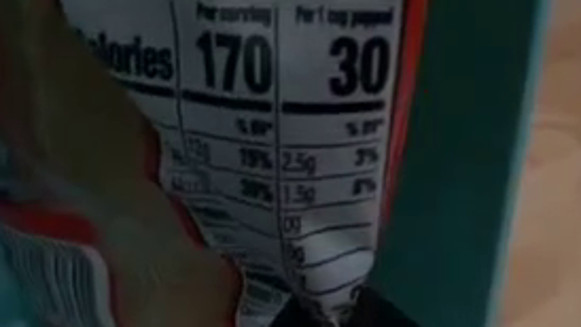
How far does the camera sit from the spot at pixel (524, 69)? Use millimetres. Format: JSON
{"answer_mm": 122}
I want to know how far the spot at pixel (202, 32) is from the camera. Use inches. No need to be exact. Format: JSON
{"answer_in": 3}
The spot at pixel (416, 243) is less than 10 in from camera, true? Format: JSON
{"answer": true}
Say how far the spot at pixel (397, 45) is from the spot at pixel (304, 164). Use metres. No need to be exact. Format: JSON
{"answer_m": 0.02}
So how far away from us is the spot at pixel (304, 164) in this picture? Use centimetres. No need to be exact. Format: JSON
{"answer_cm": 8}
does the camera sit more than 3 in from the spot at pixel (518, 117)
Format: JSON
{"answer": true}
